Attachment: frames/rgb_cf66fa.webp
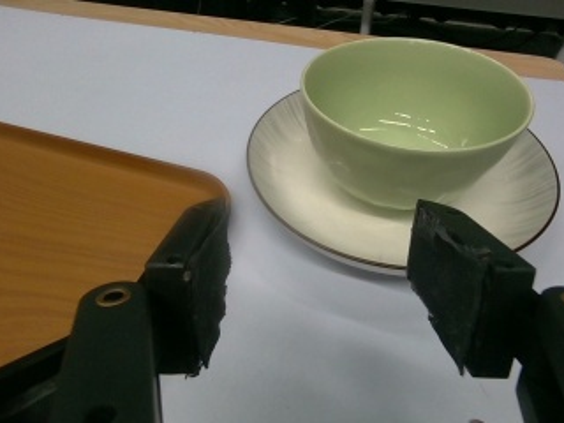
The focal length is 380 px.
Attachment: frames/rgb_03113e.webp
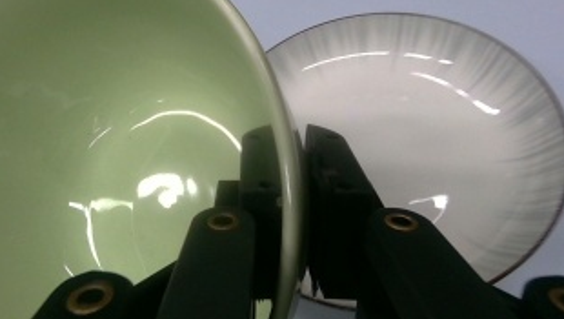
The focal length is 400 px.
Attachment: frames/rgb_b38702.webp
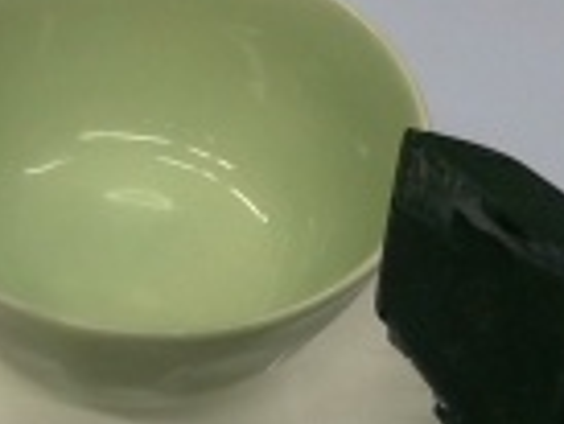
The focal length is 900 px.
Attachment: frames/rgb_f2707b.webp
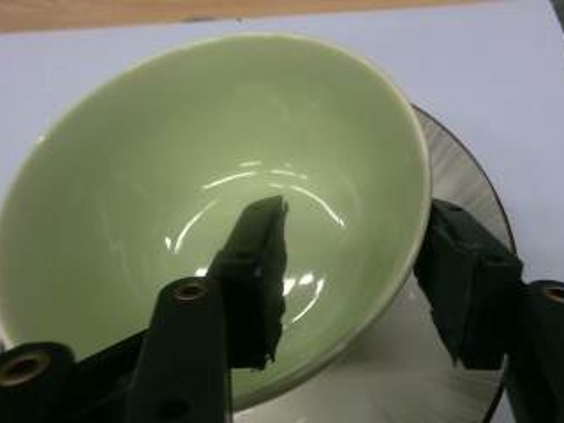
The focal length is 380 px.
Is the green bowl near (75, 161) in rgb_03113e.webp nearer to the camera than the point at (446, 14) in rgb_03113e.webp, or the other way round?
The green bowl near (75, 161) in rgb_03113e.webp.
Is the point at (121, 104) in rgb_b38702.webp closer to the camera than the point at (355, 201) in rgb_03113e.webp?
No.
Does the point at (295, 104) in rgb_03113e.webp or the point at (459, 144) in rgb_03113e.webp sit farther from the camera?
The point at (295, 104) in rgb_03113e.webp.
